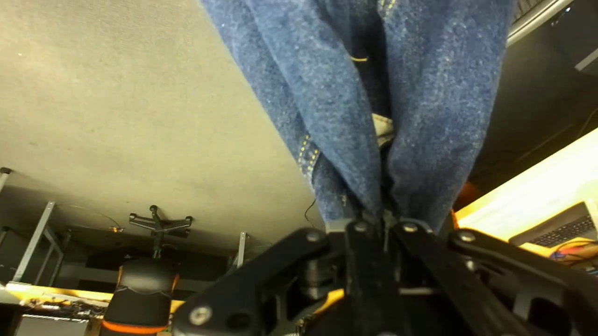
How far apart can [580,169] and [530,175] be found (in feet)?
0.41

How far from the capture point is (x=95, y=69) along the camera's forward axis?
75.67 inches

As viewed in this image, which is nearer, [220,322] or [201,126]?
[220,322]

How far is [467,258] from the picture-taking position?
0.375ft

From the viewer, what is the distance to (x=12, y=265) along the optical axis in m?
3.86

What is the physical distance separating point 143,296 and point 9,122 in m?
1.70

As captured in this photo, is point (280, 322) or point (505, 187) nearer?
point (280, 322)

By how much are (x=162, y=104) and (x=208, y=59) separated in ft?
1.69

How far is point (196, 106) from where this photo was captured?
6.975ft

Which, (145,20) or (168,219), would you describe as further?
(168,219)

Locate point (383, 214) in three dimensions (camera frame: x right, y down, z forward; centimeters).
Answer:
(3.4, 1.9, 14.2)

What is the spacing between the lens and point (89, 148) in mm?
2574

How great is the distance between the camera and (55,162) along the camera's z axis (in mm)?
2762

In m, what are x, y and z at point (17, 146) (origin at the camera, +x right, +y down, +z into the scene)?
(-2.156, -0.170, 2.609)

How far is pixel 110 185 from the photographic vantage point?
303.8cm

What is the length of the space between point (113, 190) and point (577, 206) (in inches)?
128.72

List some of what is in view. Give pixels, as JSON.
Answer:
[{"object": "cloth", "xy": [434, 94]}]

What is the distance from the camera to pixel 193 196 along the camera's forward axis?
10.247 ft
